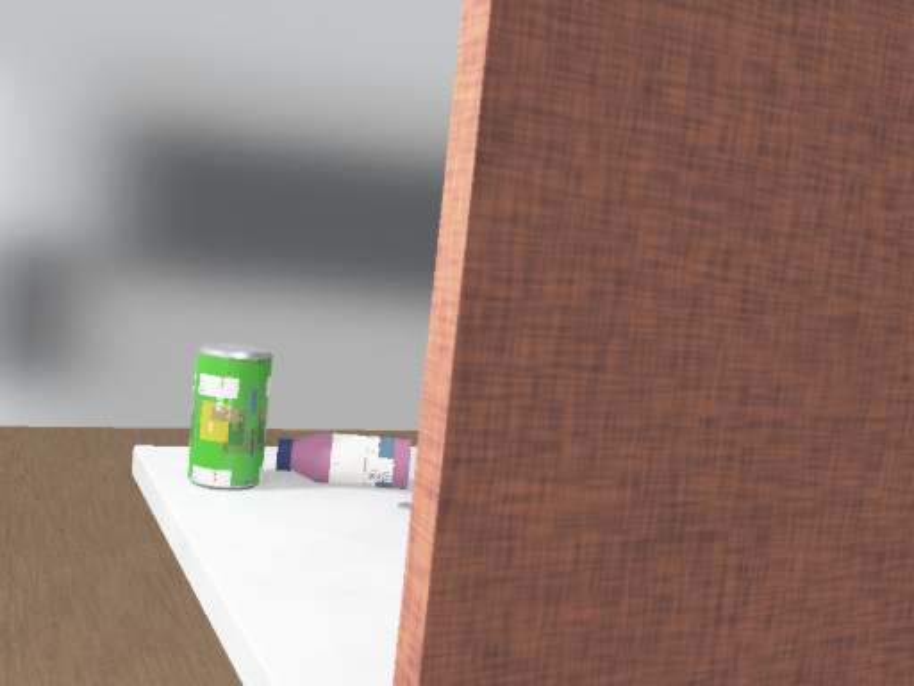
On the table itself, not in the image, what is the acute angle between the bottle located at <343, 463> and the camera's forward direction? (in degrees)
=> 84
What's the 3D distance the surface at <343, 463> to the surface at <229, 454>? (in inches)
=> 4.1
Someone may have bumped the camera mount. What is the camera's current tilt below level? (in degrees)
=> 6
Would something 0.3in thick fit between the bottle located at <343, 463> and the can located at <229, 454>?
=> Yes.
